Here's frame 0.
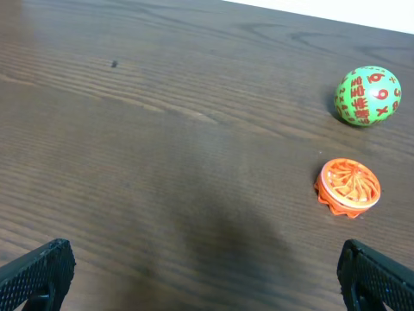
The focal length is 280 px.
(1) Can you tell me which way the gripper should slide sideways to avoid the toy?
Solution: Left.
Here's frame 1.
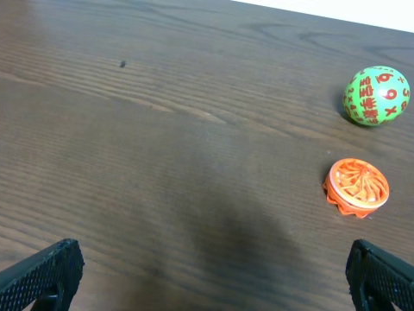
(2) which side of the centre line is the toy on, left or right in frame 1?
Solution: Right.
